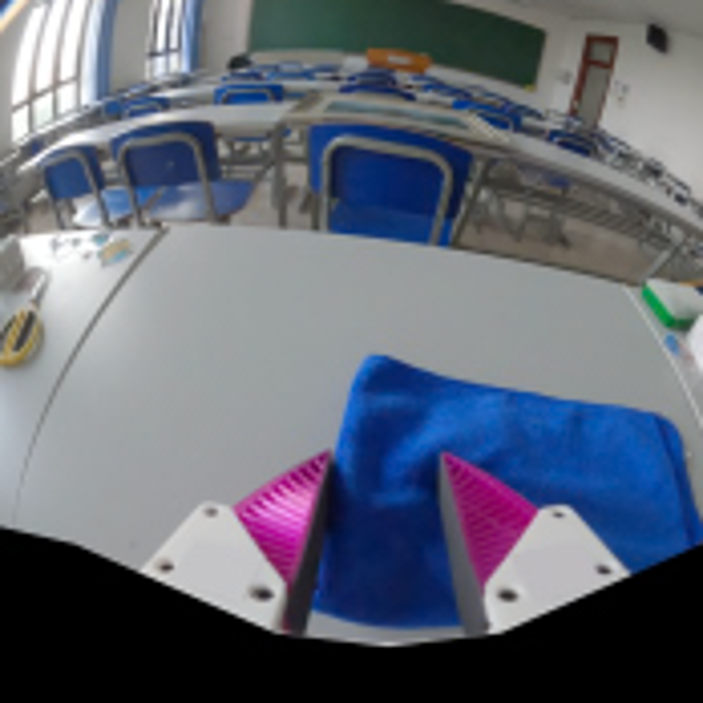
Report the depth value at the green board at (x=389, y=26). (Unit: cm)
It's about 401.7 cm away.

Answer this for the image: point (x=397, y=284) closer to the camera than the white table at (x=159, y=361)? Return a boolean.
False

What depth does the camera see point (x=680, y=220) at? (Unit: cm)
Close to 77.7 cm.

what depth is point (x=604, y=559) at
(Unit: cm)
That's 6.3 cm.

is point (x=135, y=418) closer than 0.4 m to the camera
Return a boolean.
True

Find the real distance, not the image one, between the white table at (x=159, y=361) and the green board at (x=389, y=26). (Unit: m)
6.697 m or so.

